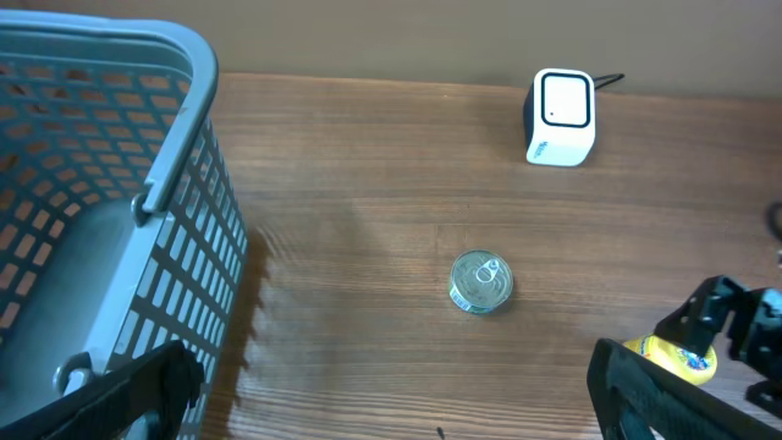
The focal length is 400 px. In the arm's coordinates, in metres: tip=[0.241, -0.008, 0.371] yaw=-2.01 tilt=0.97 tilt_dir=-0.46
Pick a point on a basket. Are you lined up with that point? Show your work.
Basket: pixel (75, 61)
Spot straight below the gripper: (381, 424)
Error right in the picture ≈ -0.267 m
Error up in the picture ≈ 0.266 m
Picture right, in the arm's axes = (cos(yaw), sin(yaw)) = (cos(-2.01), sin(-2.01)) = (-0.425, -0.905)
Picture up, in the arm's axes = (-sin(yaw), cos(yaw)) = (0.905, -0.425)
Move = error right × picture right + error up × picture up = -0.267 × (-0.425, -0.905) + 0.266 × (0.905, -0.425) = (0.354, 0.129) m
New position = tip + move = (0.241, -0.008) + (0.354, 0.129) = (0.595, 0.121) m
Distance to move = √(0.354² + 0.129²) = 0.377 m
Lined up (within 0.02 m)? 0.377 ≥ 0.02, so no
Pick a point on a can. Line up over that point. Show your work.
Can: pixel (482, 276)
Spot straight below the gripper: (381, 424)
Error right in the picture ≈ 0.120 m
Error up in the picture ≈ 0.161 m
Picture right, in the arm's axes = (cos(yaw), sin(yaw)) = (cos(-2.01), sin(-2.01)) = (-0.425, -0.905)
Picture up, in the arm's axes = (-sin(yaw), cos(yaw)) = (0.905, -0.425)
Move = error right × picture right + error up × picture up = 0.120 × (-0.425, -0.905) + 0.161 × (0.905, -0.425) = (0.095, -0.177) m
New position = tip + move = (0.241, -0.008) + (0.095, -0.177) = (0.336, -0.185) m
Distance to move = √(0.095² + (-0.177)²) = 0.201 m
Already lined up (within 0.02 m)? 0.201 ≥ 0.02, so no
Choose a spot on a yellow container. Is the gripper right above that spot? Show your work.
Yellow container: pixel (693, 367)
Spot straight below the gripper: (381, 424)
Error right in the picture ≈ 0.277 m
Error up in the picture ≈ 0.042 m
Picture right, in the arm's axes = (cos(yaw), sin(yaw)) = (cos(-2.01), sin(-2.01)) = (-0.425, -0.905)
Picture up, in the arm's axes = (-sin(yaw), cos(yaw)) = (0.905, -0.425)
Move = error right × picture right + error up × picture up = 0.277 × (-0.425, -0.905) + 0.042 × (0.905, -0.425) = (-0.080, -0.269) m
New position = tip + move = (0.241, -0.008) + (-0.080, -0.269) = (0.161, -0.277) m
Distance to move = √((-0.080)² + (-0.269)²) = 0.281 m
Lined up (within 0.02 m)? 0.281 ≥ 0.02, so no
